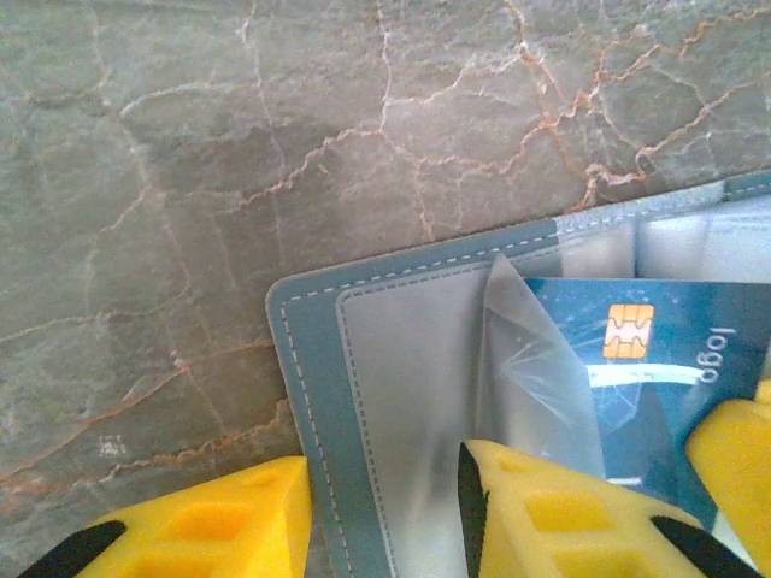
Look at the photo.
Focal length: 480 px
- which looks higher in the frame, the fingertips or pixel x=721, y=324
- In the frame, pixel x=721, y=324 appears higher than the fingertips.
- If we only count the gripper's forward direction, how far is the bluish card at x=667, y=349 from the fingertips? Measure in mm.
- Approx. 7 mm.
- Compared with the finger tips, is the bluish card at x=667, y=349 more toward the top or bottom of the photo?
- The bluish card at x=667, y=349 is closer to the top edge than the finger tips.
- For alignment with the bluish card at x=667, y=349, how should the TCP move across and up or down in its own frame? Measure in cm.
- Move 5.3 cm to the right and 2.3 cm up.
